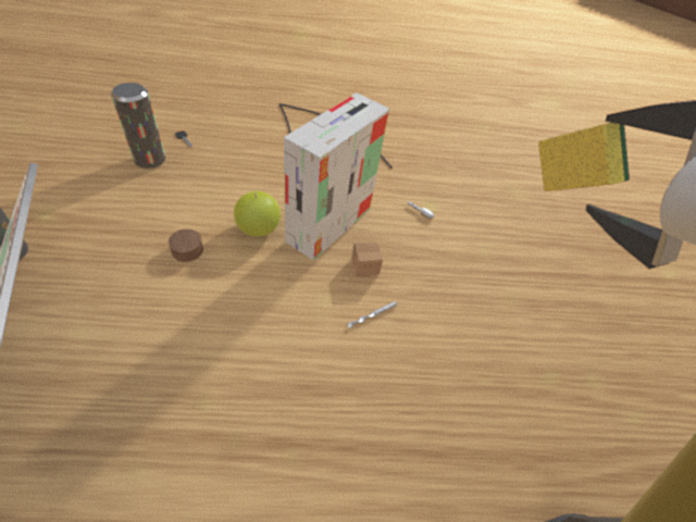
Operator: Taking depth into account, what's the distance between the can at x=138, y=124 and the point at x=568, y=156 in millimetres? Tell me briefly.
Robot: Straight line: 613 mm.
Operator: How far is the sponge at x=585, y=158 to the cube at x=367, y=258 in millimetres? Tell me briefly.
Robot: About 299 mm.
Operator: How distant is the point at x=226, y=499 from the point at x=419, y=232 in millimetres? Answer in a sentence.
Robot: I'd say 469 mm.
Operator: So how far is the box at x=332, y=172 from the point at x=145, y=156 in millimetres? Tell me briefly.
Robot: roughly 368 mm
